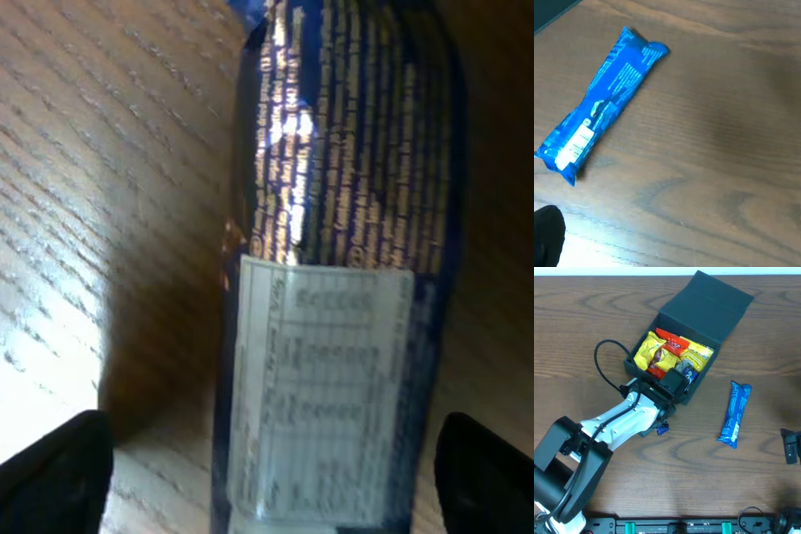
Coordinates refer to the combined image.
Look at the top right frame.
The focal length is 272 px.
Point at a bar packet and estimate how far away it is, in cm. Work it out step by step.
Location: (596, 104)
Opposite edges: (549, 169), (643, 38)
Apparent size = √((643 − 549)² + (169 − 38)²) = 161 px
Physical size ≈ 16.8 cm
Distance from the camera = focal length × physical size / apparent size = 272 × 16.8 / 161 = 28.4 cm
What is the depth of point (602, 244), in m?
0.283
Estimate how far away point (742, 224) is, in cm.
30.0
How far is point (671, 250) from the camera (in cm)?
28.7
